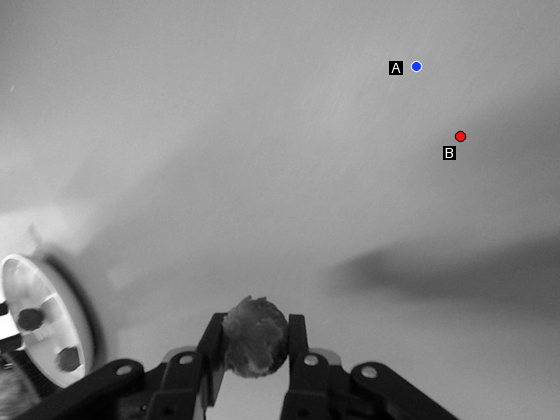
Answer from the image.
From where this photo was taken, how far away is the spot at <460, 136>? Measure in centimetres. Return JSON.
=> {"estimate_cm": 16.2}
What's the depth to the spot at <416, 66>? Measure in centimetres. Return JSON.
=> {"estimate_cm": 16.3}
